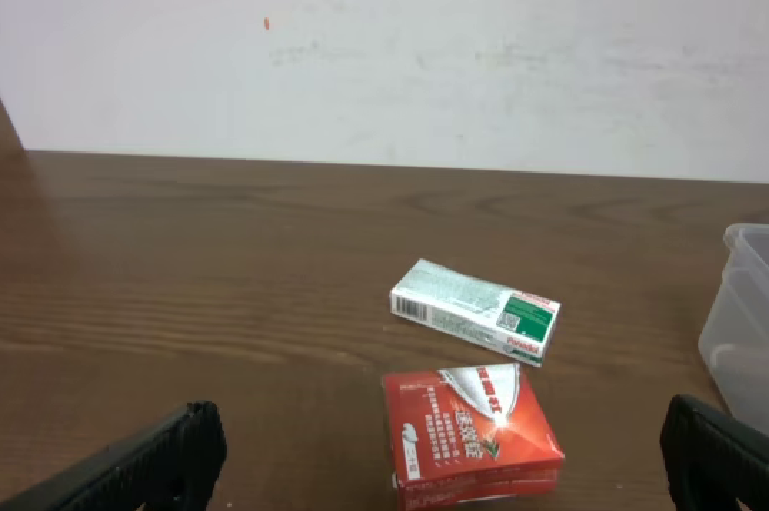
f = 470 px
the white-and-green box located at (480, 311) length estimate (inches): 4.6
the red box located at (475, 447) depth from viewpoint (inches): 9.2
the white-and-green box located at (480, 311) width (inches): 1.8
